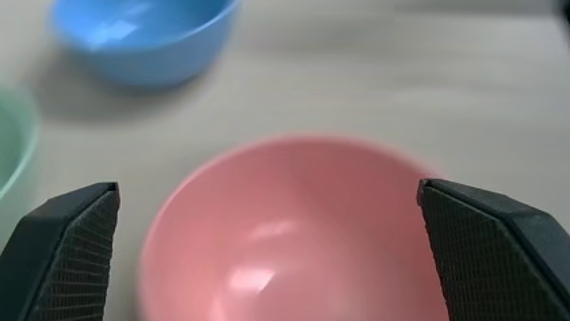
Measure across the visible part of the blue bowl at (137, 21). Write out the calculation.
Actual span: about 12.3 cm
Endpoints: (52, 21), (232, 21)
Span in pixels = 232 - 52 = 180 px
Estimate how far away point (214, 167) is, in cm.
24.8
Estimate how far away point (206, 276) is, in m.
0.240
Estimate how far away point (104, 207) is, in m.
0.094
